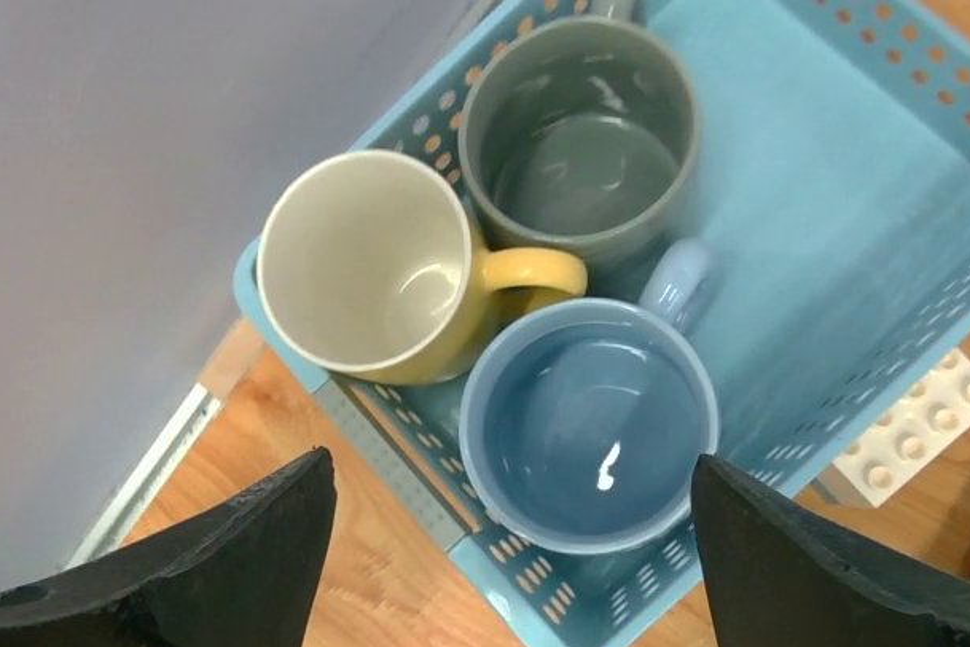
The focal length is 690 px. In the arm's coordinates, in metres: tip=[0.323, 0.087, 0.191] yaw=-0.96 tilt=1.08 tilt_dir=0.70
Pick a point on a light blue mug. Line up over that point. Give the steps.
Light blue mug: pixel (588, 407)
Where the gripper would land: (570, 494)
Offset right in the picture ~ 0.008 m
Offset up in the picture ~ 0.041 m
Picture right, in the arm's axes = (cos(yaw), sin(yaw)) = (cos(-0.96), sin(-0.96)) = (0.574, -0.819)
Picture up, in the arm's axes = (-sin(yaw), cos(yaw)) = (0.819, 0.574)
Move = offset right * picture right + offset up * picture up = 0.008 * (0.574, -0.819) + 0.041 * (0.819, 0.574) = (0.038, 0.017) m
New position = tip + move = (0.323, 0.087) + (0.038, 0.017) = (0.361, 0.104) m
Length of the move = sqrt(0.038**2 + 0.017**2) = 0.042 m
Already lined up (within 0.02 m)? 0.042 >= 0.02, so no
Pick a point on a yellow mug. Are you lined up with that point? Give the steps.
Yellow mug: pixel (391, 294)
Where the gripper would land: (570, 494)
Offset right in the picture ~ -0.085 m
Offset up in the picture ~ 0.093 m
Picture right, in the arm's axes = (cos(yaw), sin(yaw)) = (cos(-0.96), sin(-0.96)) = (0.574, -0.819)
Picture up, in the arm's axes = (-sin(yaw), cos(yaw)) = (0.819, 0.574)
Move = offset right * picture right + offset up * picture up = -0.085 * (0.574, -0.819) + 0.093 * (0.819, 0.574) = (0.027, 0.123) m
New position = tip + move = (0.323, 0.087) + (0.027, 0.123) = (0.350, 0.210) m
Length of the move = sqrt(0.027**2 + 0.123**2) = 0.126 m
Lined up (within 0.02 m)? 0.126 >= 0.02, so no
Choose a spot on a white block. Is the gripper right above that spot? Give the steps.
White block: pixel (954, 397)
Where the gripper would land: (570, 494)
Offset right in the picture ~ 0.145 m
Offset up in the picture ~ 0.034 m
Picture right, in the arm's axes = (cos(yaw), sin(yaw)) = (cos(-0.96), sin(-0.96)) = (0.574, -0.819)
Picture up, in the arm's axes = (-sin(yaw), cos(yaw)) = (0.819, 0.574)
Move = offset right * picture right + offset up * picture up = 0.145 * (0.574, -0.819) + 0.034 * (0.819, 0.574) = (0.111, -0.099) m
New position = tip + move = (0.323, 0.087) + (0.111, -0.099) = (0.434, -0.012) m
Length of the move = sqrt(0.111**2 + (-0.099)**2) = 0.149 m
Lined up (within 0.02 m)? 0.149 >= 0.02, so no
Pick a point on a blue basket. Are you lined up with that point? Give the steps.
Blue basket: pixel (916, 155)
Where the gripper would land: (570, 494)
Offset right in the picture ~ 0.163 m
Offset up in the picture ~ 0.157 m
Picture right, in the arm's axes = (cos(yaw), sin(yaw)) = (cos(-0.96), sin(-0.96)) = (0.574, -0.819)
Picture up, in the arm's axes = (-sin(yaw), cos(yaw)) = (0.819, 0.574)
Move = offset right * picture right + offset up * picture up = 0.163 * (0.574, -0.819) + 0.157 * (0.819, 0.574) = (0.222, -0.043) m
New position = tip + move = (0.323, 0.087) + (0.222, -0.043) = (0.545, 0.044) m
Length of the move = sqrt(0.222**2 + (-0.043)**2) = 0.226 m
Lined up (within 0.02 m)? 0.226 >= 0.02, so no
